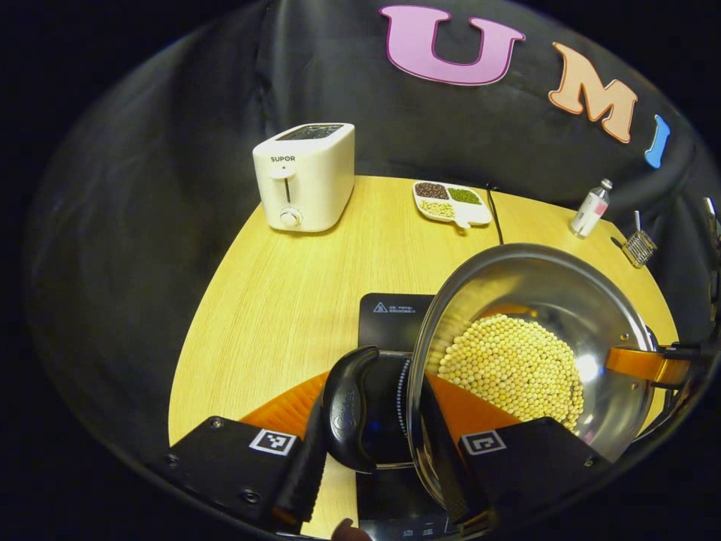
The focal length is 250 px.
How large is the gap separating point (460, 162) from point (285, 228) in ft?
1.483

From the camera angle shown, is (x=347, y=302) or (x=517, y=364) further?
(x=347, y=302)

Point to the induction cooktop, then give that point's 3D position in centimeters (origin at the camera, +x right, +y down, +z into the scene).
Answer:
(391, 315), at (2.9, 4.9, 22.3)

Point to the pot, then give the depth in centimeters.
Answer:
[538,300], 18.8 centimeters

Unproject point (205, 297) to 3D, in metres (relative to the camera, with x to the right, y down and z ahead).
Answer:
(-0.220, 0.042, 0.287)

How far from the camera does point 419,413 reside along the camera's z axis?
89 millimetres

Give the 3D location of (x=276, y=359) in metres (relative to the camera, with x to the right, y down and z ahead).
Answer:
(-0.093, 0.108, 0.233)

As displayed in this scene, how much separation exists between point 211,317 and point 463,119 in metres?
0.641

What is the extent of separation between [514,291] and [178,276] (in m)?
0.499

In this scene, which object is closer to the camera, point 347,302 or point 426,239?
point 347,302

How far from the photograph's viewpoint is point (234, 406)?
0.190 metres

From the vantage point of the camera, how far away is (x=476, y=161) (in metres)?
0.489

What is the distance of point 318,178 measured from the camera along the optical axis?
0.299 meters

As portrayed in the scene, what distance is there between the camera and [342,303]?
287 millimetres

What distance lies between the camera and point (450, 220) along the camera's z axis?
0.397 m

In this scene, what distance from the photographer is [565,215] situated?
1.564 feet

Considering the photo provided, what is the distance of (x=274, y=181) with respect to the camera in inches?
11.94

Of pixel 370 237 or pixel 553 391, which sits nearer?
pixel 553 391

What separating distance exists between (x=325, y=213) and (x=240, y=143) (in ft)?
1.083

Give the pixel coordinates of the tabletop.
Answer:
(276,293)
